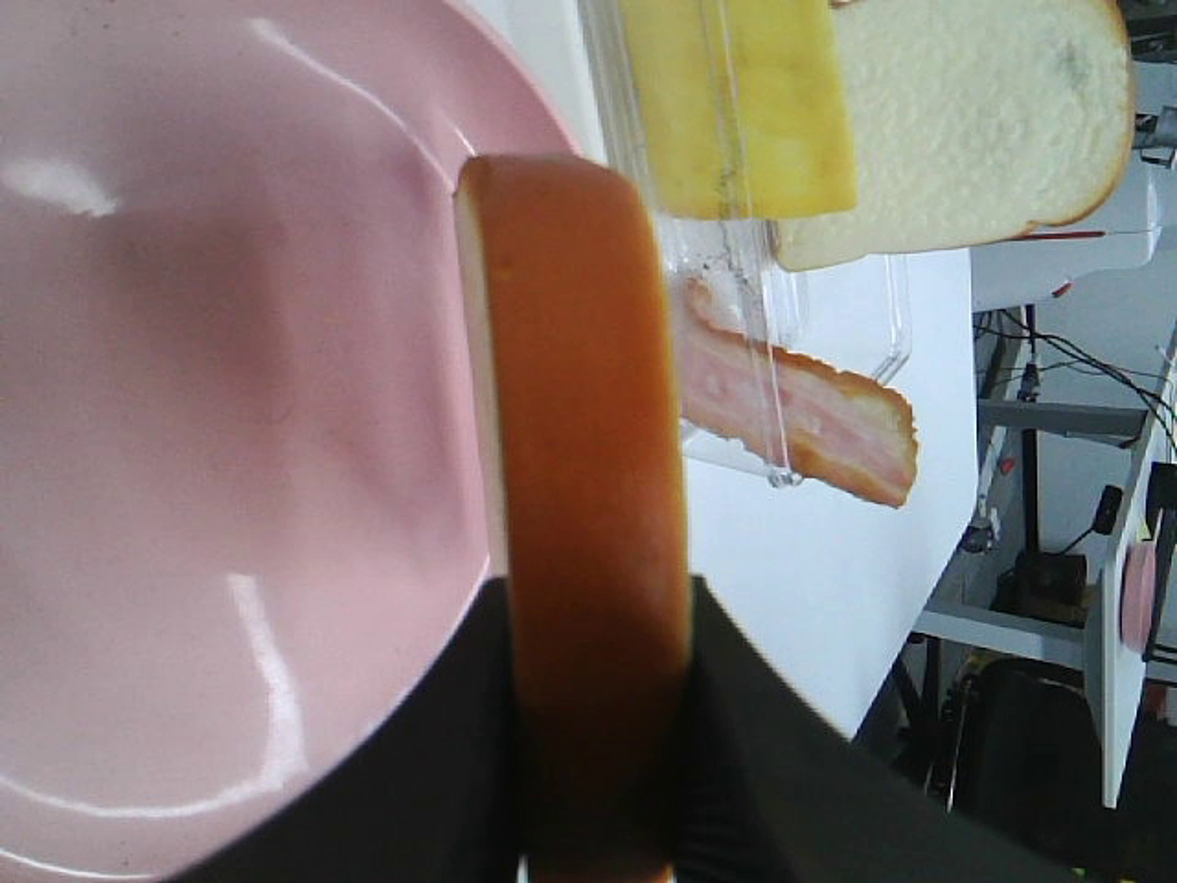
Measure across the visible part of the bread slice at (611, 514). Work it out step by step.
Actual size ≈ 1.7 cm
Opposite edges: (505, 526), (683, 507)
Size in pixels = √((683 − 505)² + (526 − 507)²) = 179 px
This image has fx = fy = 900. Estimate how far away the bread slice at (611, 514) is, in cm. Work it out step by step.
Distance from the camera = focal length × actual size / size in pixels = 900 × 1.7 / 179 = 8.5 cm
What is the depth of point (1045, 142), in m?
0.332
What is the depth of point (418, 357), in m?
0.237
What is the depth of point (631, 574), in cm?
8.5
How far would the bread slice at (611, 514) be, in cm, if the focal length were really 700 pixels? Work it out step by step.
Distance from the camera = focal length × actual size / size in pixels = 700 × 1.7 / 179 = 6.6 cm
